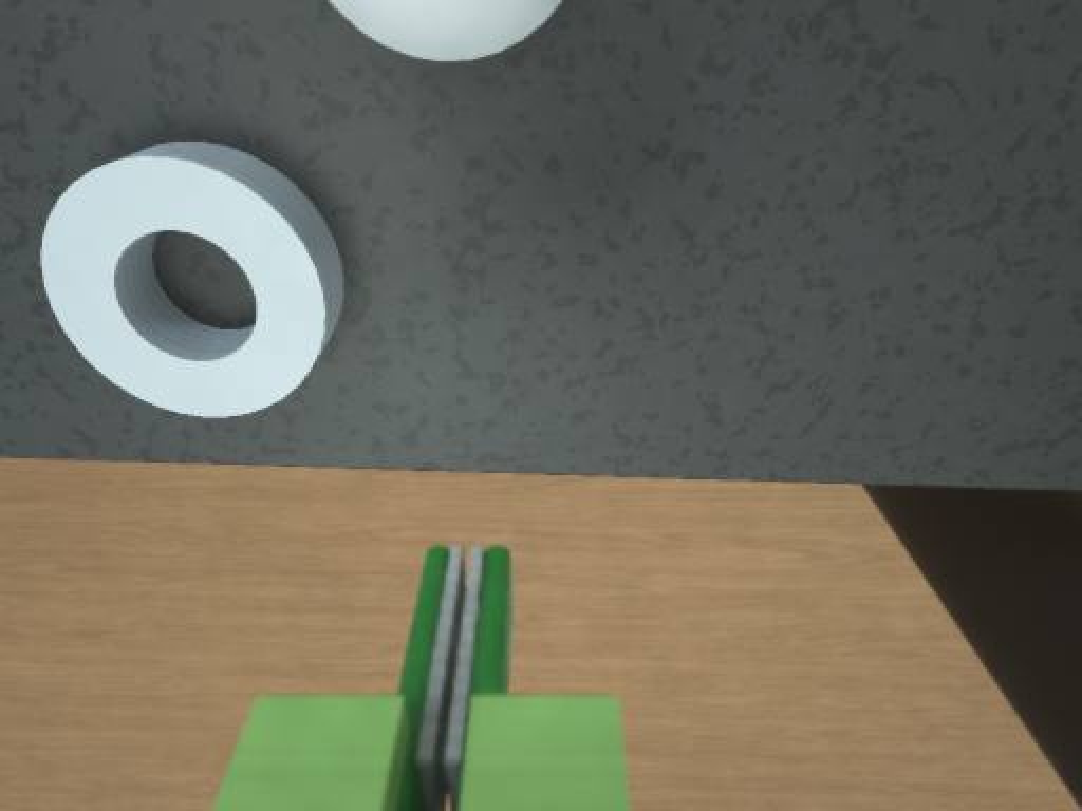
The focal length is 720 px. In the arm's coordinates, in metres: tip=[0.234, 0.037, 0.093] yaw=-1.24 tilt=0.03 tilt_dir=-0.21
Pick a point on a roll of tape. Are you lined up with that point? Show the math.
Roll of tape: at (134, 305)
Going straight down, the gripper lands at: (502, 291)
Offset right in the image: about -0.087 m
Offset up in the image: about 0.002 m
Image right, in the arm's axes = (cos(yaw), sin(yaw)) = (cos(-1.24), sin(-1.24)) = (0.325, -0.946)
Image up, in the arm's axes = (-sin(yaw), cos(yaw)) = (0.946, 0.325)
Move = offset right * image right + offset up * image up = -0.087 * (0.325, -0.946) + 0.002 * (0.946, 0.325) = (-0.026, 0.083) m
Target = tip + move = (0.234, 0.037) + (-0.026, 0.083) = (0.208, 0.120) m
Distance to move = sqrt((-0.026)^2 + 0.083^2) = 0.087 m
Lined up (within 0.02 m)? 0.087 >= 0.02, so no
